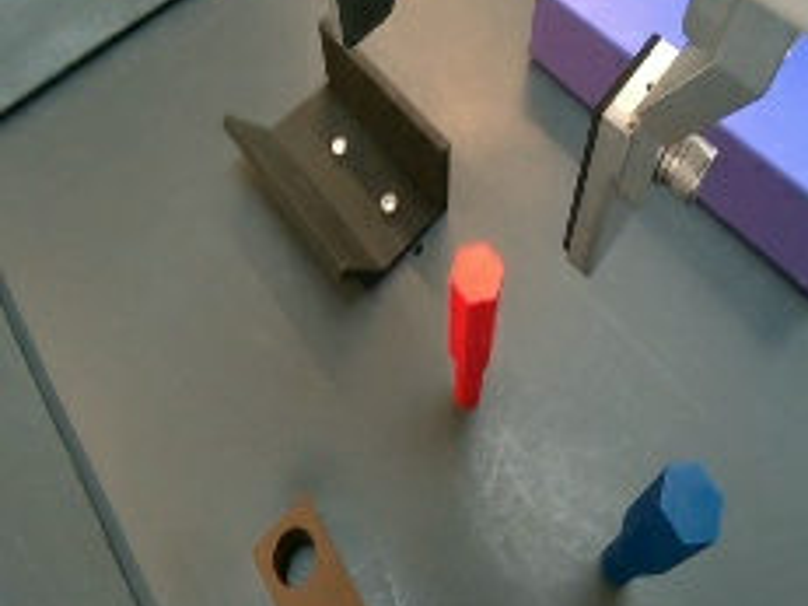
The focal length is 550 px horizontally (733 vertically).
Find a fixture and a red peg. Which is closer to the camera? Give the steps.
Fixture: at (355, 176), depth ≈ 36.5 cm
Red peg: at (473, 331), depth ≈ 23.8 cm
Compare the depths: 23.8 < 36.5
Closer to the camera: red peg
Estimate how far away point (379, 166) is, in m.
0.369
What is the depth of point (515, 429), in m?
0.301
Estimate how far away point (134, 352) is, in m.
0.320
